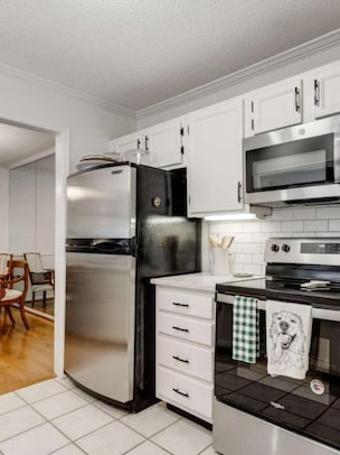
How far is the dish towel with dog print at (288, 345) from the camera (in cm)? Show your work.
Endpoints: (289, 302), (289, 378)
Physical span ≈ 36.0 cm
Apparent span = 378 - 302 = 76 px
Focal length ≈ 330 px
Depth = focal length * physical span / apparent span = 330 * 36.0 / 76 = 156.3 cm
